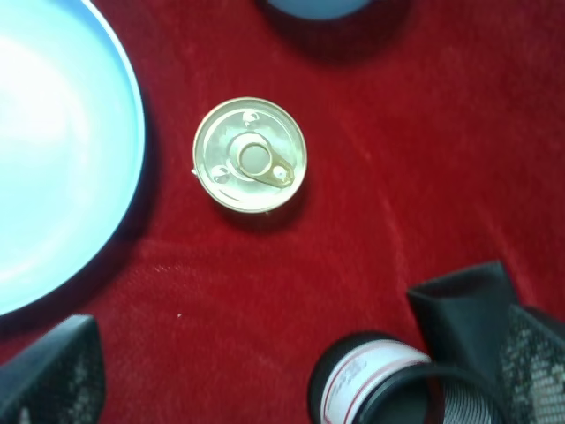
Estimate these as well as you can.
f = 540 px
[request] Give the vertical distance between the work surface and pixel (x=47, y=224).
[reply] Approx. 0.0 cm.
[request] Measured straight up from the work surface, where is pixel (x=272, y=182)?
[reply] Approx. 3.6 cm.
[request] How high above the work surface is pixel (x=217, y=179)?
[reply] Approx. 3.6 cm.
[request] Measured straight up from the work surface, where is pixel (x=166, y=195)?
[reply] Approx. 0.0 cm.
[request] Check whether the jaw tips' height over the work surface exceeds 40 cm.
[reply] No.
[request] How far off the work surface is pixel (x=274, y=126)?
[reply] Approx. 3.7 cm.
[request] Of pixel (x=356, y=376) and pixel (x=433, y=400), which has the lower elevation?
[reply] Pixel (x=433, y=400).
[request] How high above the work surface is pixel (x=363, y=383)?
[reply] Approx. 7.3 cm.
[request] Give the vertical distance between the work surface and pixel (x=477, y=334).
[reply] Approx. 3.8 cm.
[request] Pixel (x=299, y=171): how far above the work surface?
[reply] Approx. 3.7 cm.
